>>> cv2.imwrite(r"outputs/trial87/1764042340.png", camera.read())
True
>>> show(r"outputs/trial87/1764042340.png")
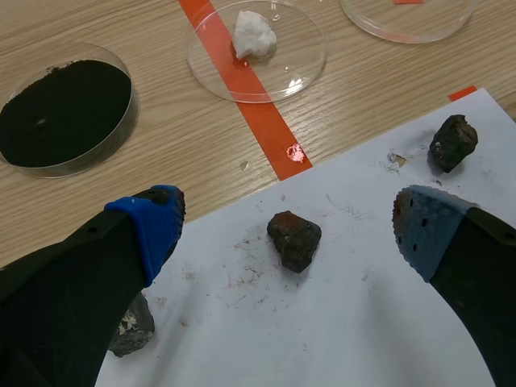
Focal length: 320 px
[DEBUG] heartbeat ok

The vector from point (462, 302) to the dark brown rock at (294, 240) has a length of sixty-eight millimetres.
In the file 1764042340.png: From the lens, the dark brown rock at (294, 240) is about one hundred forty-one millimetres away.
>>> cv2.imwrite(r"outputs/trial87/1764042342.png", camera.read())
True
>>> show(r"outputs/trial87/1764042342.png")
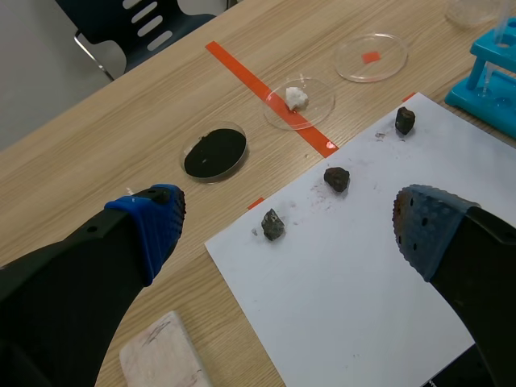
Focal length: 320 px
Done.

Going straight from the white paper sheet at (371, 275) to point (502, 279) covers two hundred twelve millimetres.
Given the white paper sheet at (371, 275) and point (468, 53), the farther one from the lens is point (468, 53).
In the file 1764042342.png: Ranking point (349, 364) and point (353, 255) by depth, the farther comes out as point (353, 255).
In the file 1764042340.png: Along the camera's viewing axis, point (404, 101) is one hundred ninety millimetres out.
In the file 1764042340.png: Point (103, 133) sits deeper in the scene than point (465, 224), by ninety-eight millimetres.
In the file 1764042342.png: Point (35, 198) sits four hundred forty-five millimetres from the camera.
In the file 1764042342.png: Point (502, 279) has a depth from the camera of seventy-five millimetres.
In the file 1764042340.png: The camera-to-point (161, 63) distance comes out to two hundred six millimetres.
